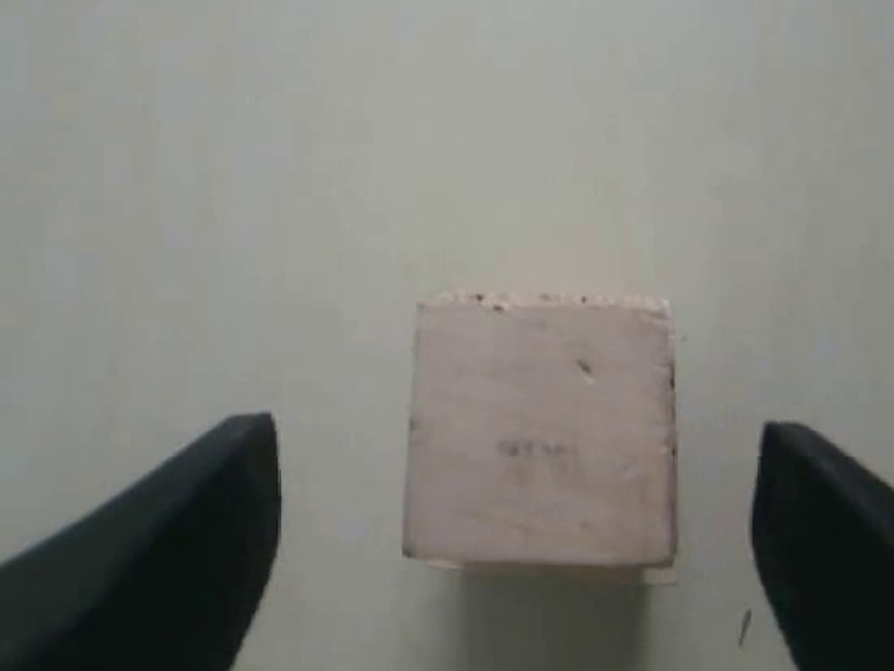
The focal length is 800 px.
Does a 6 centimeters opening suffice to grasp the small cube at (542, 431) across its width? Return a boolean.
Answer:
true
